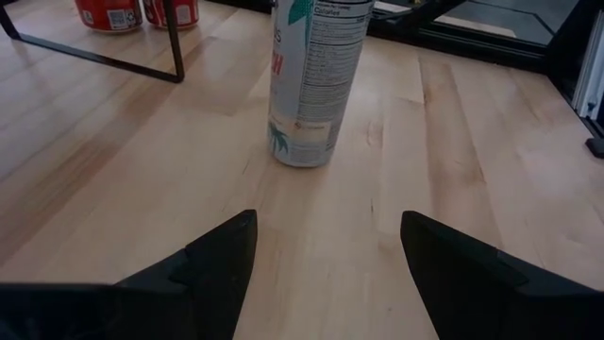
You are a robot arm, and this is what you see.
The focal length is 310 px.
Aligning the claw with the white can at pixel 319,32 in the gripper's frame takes 2 mm left and 71 mm up.
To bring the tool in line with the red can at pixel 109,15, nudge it left.
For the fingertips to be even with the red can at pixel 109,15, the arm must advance 279 mm.
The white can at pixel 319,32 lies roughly 114 mm from the fingertips.
